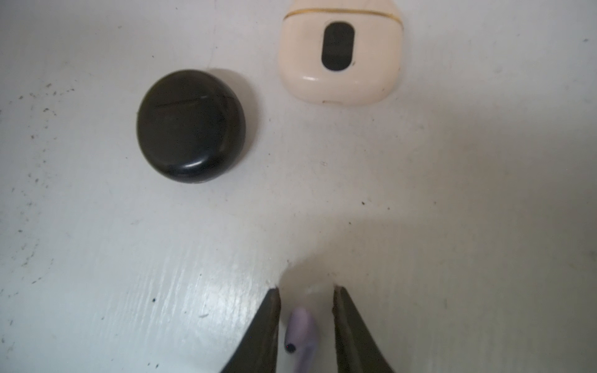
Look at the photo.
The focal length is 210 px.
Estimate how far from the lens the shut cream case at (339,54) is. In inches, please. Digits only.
3.3
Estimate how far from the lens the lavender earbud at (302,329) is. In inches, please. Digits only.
3.7
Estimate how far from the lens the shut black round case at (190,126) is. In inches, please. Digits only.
3.6
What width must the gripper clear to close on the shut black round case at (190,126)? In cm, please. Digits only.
4.9
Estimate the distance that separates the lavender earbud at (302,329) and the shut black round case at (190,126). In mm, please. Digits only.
98
